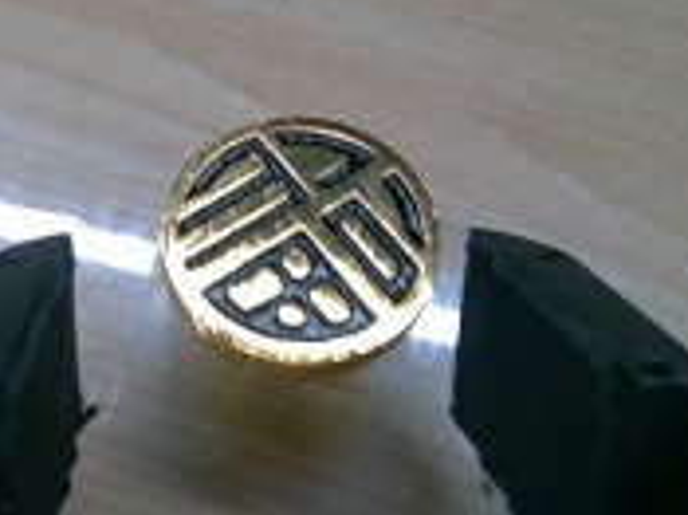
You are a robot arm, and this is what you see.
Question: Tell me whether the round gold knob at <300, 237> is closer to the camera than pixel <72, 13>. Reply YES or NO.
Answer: YES.

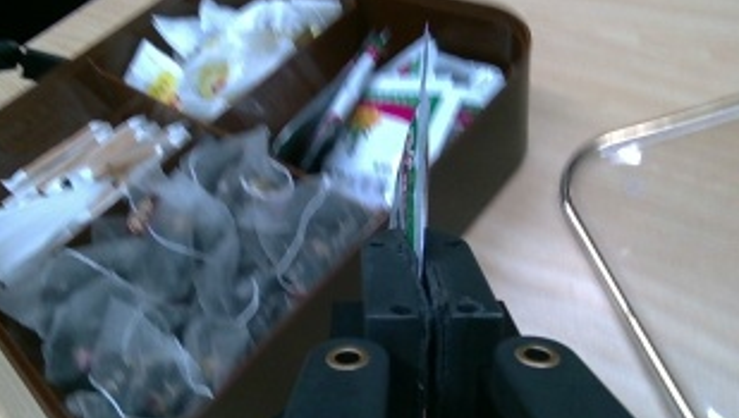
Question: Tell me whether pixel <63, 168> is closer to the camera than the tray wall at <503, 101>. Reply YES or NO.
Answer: NO.

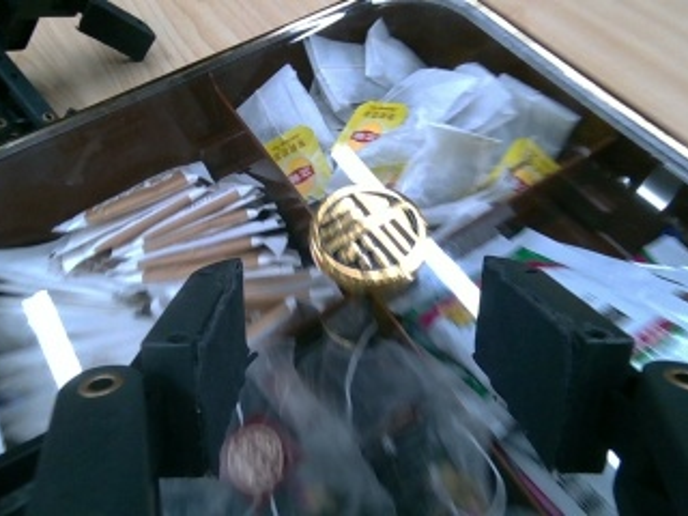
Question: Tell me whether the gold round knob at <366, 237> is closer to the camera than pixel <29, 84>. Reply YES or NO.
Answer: YES.

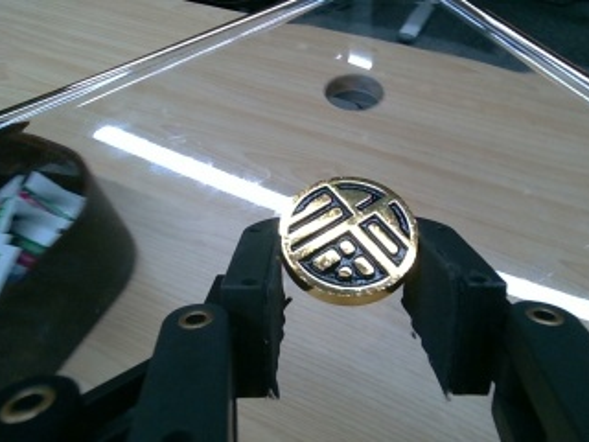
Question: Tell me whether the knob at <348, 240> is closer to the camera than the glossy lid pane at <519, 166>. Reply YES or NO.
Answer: YES.

